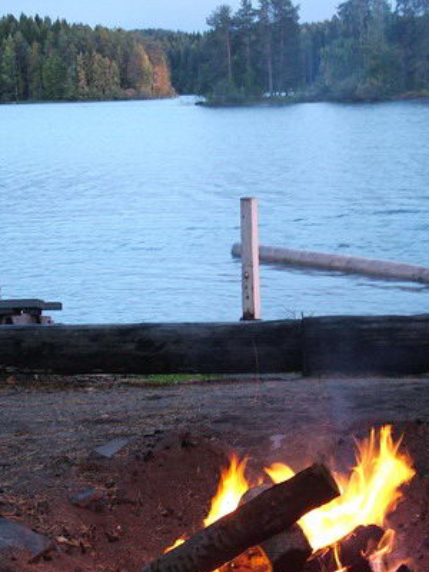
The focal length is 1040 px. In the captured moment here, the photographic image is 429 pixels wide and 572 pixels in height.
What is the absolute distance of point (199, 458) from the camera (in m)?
5.13

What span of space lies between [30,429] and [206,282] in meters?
14.3

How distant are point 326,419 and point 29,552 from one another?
1999 millimetres

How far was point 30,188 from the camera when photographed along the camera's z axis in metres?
42.4

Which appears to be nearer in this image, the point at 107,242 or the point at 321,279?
the point at 321,279

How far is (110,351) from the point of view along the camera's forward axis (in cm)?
843

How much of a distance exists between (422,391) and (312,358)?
170 cm

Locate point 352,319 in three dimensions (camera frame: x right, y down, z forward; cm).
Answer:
(103, 25, 781)

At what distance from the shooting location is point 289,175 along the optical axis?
47.0m

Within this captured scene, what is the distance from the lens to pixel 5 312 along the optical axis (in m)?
9.72

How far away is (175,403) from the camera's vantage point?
685 cm

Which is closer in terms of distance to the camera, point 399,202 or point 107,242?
point 107,242

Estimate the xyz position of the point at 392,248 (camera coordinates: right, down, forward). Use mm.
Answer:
(4486, -956, 26320)

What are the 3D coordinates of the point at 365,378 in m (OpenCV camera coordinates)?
(1.12, 0.68, 7.73)

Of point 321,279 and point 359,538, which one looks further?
point 321,279

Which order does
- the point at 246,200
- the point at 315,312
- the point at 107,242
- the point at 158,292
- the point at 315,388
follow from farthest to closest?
1. the point at 107,242
2. the point at 158,292
3. the point at 315,312
4. the point at 246,200
5. the point at 315,388

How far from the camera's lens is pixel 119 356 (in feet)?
27.6

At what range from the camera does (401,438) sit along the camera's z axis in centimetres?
506

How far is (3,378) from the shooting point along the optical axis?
8635 mm

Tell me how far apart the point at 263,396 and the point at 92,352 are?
86.9 inches

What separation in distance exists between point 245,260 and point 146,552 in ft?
25.7

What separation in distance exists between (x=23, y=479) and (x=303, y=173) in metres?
43.2

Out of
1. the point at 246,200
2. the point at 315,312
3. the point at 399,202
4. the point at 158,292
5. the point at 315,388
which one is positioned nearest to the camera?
the point at 315,388
